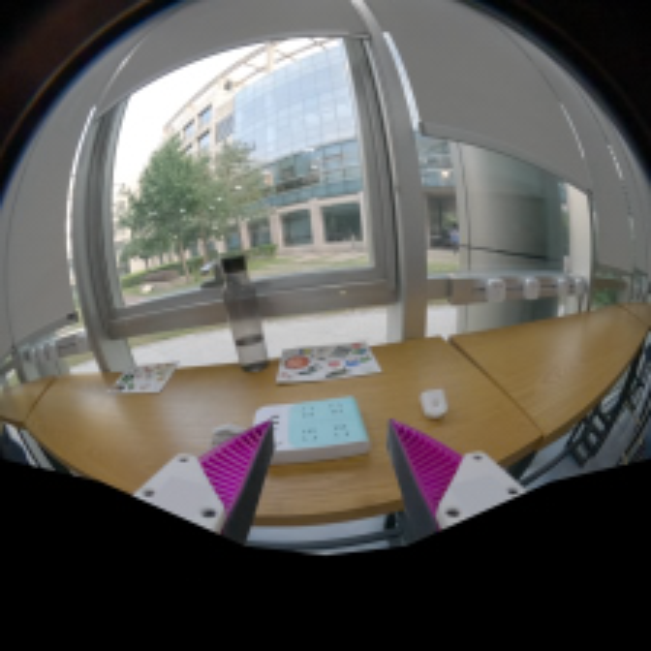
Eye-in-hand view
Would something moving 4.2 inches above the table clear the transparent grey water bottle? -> no
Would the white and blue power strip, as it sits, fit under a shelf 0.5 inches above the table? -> no
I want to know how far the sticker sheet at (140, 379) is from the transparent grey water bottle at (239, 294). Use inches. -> 14.9 inches
